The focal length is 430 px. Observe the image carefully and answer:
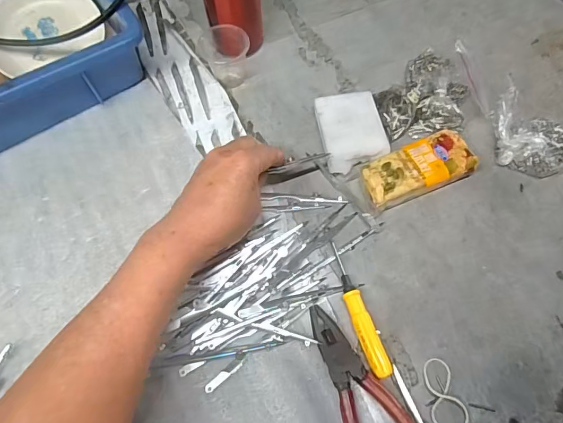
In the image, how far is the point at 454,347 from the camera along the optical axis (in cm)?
34.7

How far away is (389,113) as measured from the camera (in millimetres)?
422

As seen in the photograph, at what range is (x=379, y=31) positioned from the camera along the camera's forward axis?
489 mm

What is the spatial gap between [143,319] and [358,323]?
0.554 feet

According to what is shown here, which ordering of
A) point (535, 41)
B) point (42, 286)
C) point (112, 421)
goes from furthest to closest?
point (535, 41)
point (42, 286)
point (112, 421)

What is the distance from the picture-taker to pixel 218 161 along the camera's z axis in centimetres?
31.6

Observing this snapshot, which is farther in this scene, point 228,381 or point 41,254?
point 41,254

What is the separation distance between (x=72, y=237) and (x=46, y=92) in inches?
5.29

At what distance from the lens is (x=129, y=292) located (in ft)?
0.874

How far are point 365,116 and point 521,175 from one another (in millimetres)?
162

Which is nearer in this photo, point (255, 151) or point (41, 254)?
point (255, 151)

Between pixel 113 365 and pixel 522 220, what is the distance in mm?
356

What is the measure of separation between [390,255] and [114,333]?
0.770 ft

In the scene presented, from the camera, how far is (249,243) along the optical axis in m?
0.383

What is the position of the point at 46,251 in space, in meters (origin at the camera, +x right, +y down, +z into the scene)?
(-0.208, 0.034, 0.394)

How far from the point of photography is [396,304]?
0.364m

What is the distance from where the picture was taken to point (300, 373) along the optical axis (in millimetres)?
339

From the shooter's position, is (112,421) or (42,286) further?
(42,286)

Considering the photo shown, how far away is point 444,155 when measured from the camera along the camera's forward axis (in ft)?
1.259

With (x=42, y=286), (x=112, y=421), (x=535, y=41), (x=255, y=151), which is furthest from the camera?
(x=535, y=41)

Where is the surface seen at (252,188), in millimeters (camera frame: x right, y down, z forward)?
(-21, -18, 323)

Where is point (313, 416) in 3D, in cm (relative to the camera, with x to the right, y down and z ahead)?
(2.5, 15.1, 32.6)

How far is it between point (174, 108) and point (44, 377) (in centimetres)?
29.6
